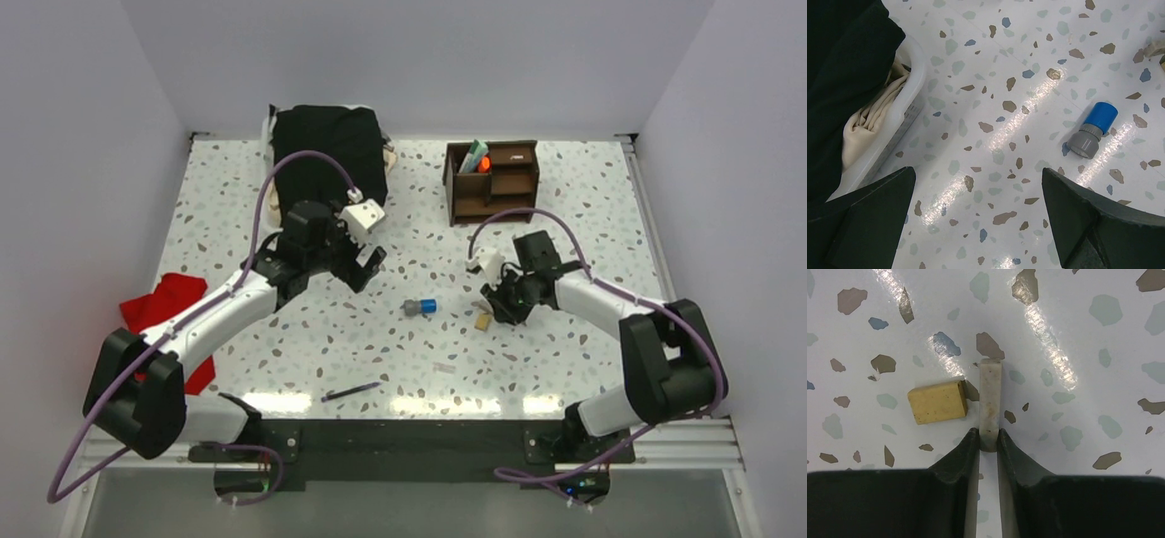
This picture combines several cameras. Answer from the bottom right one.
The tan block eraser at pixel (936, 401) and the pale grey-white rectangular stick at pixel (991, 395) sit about 3.4cm from each other.
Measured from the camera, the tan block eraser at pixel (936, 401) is 13.3cm away.
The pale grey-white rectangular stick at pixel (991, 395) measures 1.2cm across.
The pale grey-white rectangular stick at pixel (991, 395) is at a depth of 12.4cm.
